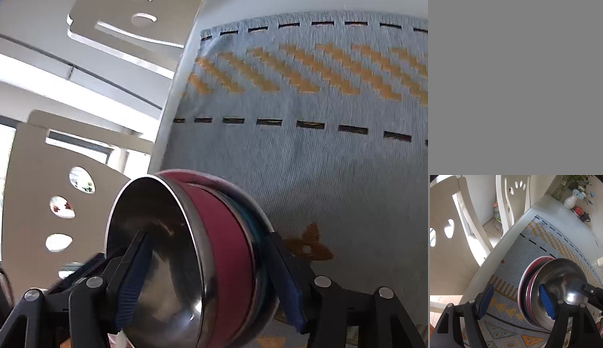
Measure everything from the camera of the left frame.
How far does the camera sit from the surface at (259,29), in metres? 0.230
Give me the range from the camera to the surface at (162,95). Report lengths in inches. 38.0
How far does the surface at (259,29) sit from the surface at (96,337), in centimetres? 30.0
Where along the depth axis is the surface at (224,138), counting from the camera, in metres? 0.229
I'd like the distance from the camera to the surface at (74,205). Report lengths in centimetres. 33.7
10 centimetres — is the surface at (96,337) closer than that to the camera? yes
